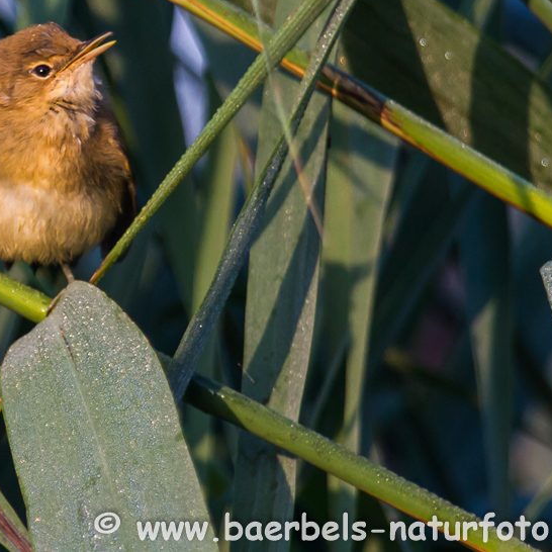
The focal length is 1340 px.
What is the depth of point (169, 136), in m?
0.397
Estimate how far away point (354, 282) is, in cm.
35.7
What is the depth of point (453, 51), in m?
0.344
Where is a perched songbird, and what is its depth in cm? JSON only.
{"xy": [29, 158], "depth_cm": 40.5}
